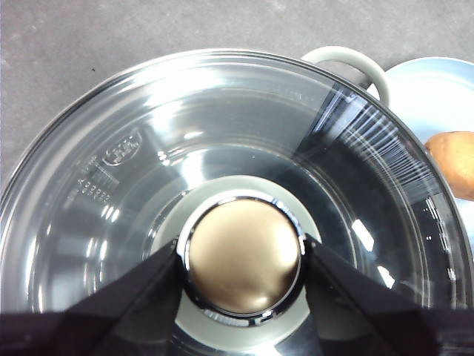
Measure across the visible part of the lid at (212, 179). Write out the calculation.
Actual size ≈ 21.5 cm
Edges: (10, 182), (439, 177)
Size in pixels = sqrt((439 - 10)^2 + (182 - 177)^2) = 429 px
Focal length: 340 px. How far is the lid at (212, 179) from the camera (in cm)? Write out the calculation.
Distance = focal length * actual size / size in pixels = 340 * 21.5 / 429 = 17.0 cm
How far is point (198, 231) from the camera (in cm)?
11.1
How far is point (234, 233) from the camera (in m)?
0.110
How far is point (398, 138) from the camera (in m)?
0.182
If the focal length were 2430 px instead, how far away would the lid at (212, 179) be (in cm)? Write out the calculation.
Distance = focal length * actual size / size in pixels = 2430 * 21.5 / 429 = 121.8 cm
